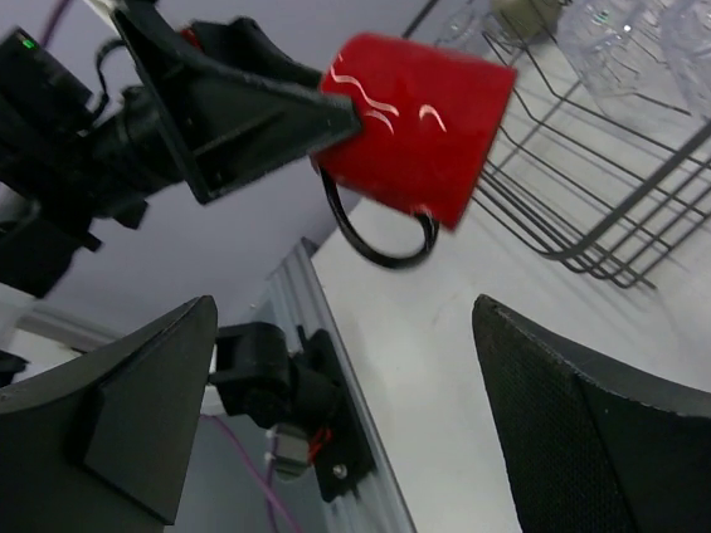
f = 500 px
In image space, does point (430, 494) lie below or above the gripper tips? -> below
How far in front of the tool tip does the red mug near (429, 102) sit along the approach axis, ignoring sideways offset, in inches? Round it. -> 4
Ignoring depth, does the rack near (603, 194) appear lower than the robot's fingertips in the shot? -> no
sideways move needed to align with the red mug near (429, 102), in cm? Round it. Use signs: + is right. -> 4
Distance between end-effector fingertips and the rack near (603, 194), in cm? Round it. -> 36
